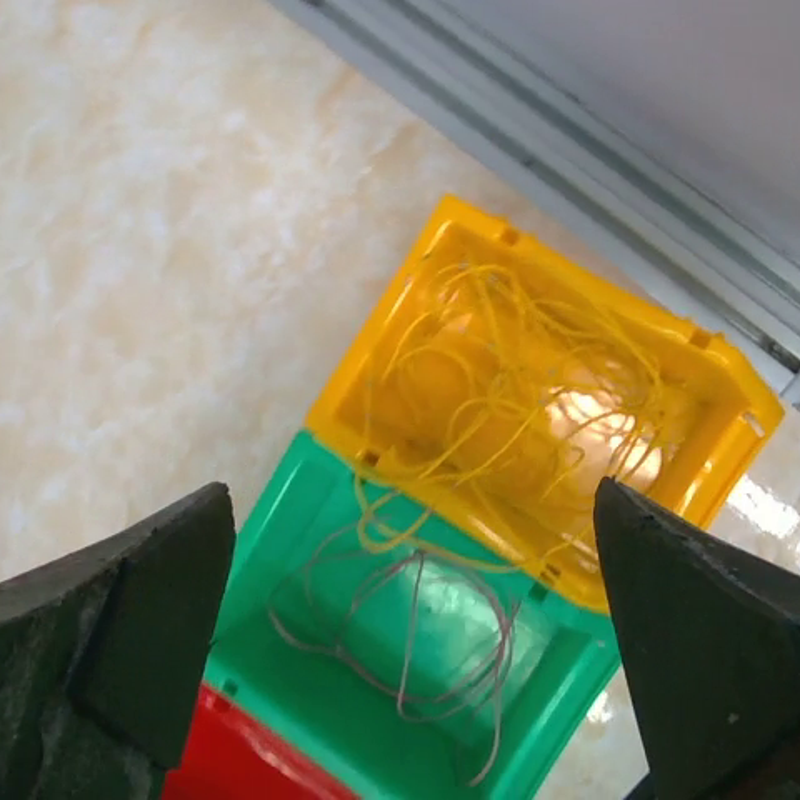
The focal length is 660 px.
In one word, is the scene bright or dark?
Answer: Bright
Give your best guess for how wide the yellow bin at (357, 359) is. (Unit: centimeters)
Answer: About 11.9 cm.
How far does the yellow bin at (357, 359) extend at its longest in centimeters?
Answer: About 17.9 cm.
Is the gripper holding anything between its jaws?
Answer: No, nothing
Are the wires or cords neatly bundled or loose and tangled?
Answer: Loose and tangled
